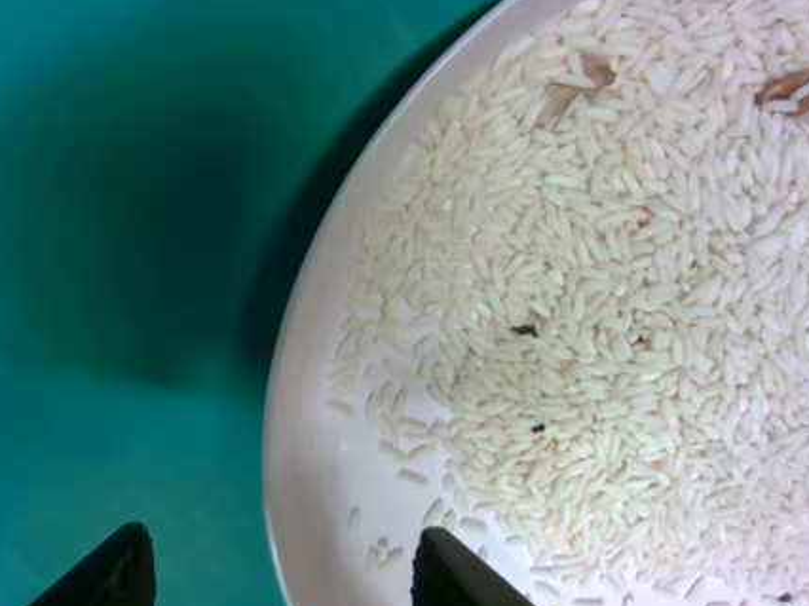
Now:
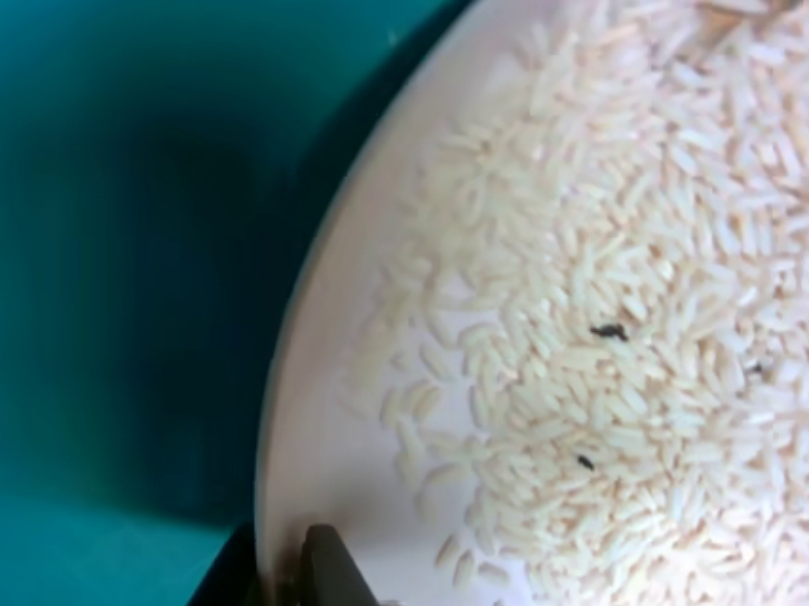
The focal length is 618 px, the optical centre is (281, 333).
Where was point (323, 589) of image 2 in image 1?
on the gripper
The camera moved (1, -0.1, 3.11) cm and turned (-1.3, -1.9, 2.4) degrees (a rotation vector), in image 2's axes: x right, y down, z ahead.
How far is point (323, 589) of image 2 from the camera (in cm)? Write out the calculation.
Same point in image 1: it moves with the camera, so can't triangulate
Depth by eye ≈ 7.1 cm
